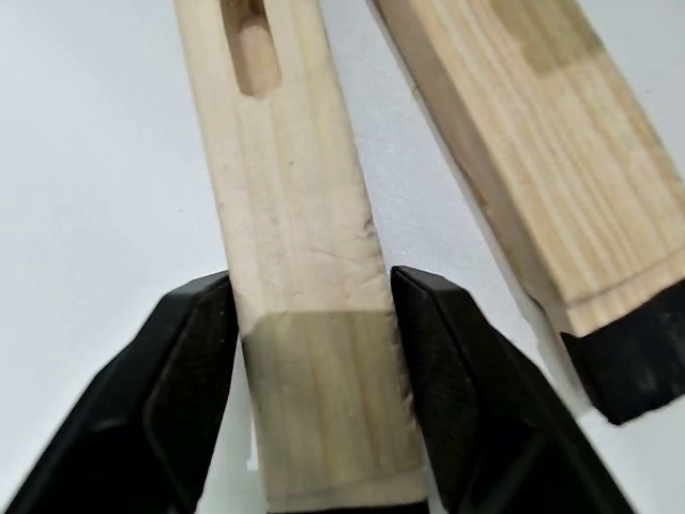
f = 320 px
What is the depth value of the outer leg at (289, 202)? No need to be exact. 83 mm, roughly.
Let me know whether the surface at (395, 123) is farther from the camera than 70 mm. yes
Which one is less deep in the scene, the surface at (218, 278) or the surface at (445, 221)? The surface at (218, 278) is closest.
